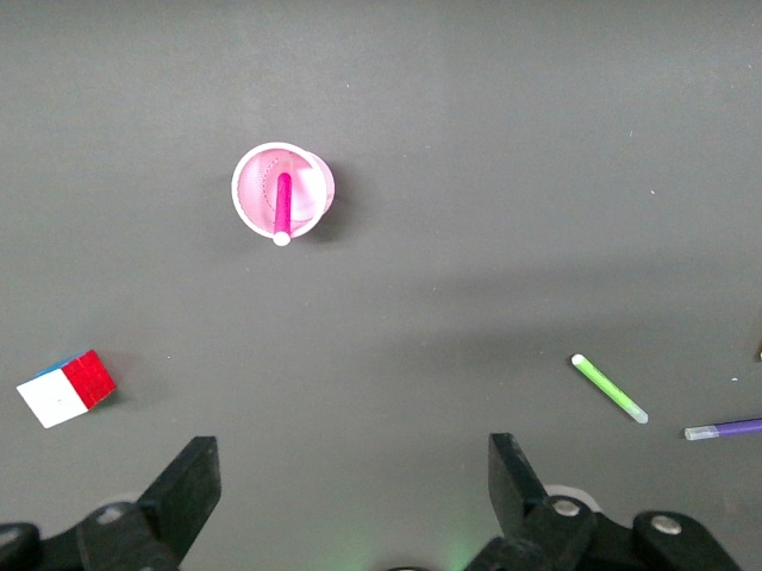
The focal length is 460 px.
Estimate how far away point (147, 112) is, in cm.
50.9
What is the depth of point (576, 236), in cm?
54.1
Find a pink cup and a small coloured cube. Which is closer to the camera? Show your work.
Pink cup: pixel (260, 167), depth ≈ 47.3 cm
Small coloured cube: pixel (69, 387), depth ≈ 52.7 cm
Compare the depths: 47.3 < 52.7
Closer: pink cup
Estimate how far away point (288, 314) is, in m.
0.568
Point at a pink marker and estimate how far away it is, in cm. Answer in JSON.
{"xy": [281, 232], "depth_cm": 42.4}
